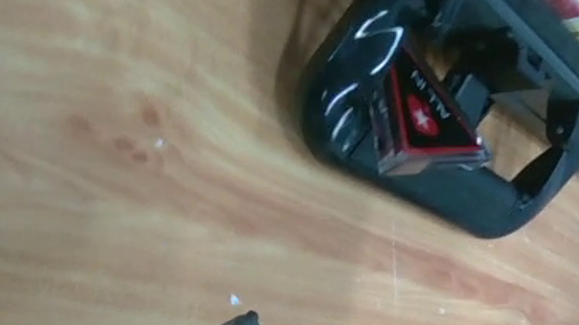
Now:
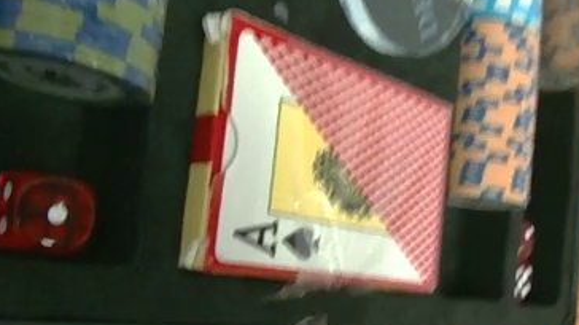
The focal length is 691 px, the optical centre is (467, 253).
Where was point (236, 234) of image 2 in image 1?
out of view
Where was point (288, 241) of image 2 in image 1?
out of view
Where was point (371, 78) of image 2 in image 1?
out of view
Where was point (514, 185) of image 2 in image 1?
out of view
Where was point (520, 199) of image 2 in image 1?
out of view
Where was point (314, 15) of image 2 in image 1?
out of view
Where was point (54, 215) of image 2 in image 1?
out of view
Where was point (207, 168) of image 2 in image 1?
out of view
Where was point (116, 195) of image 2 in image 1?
out of view
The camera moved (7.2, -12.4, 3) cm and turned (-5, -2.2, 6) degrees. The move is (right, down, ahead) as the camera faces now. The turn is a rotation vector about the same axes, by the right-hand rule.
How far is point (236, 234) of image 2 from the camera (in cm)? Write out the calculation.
Match in image 1: out of view, so can't triangulate
Depth ~ 17.5 cm
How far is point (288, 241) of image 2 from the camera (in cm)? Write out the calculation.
Match in image 1: out of view, so can't triangulate
Depth ~ 18.8 cm
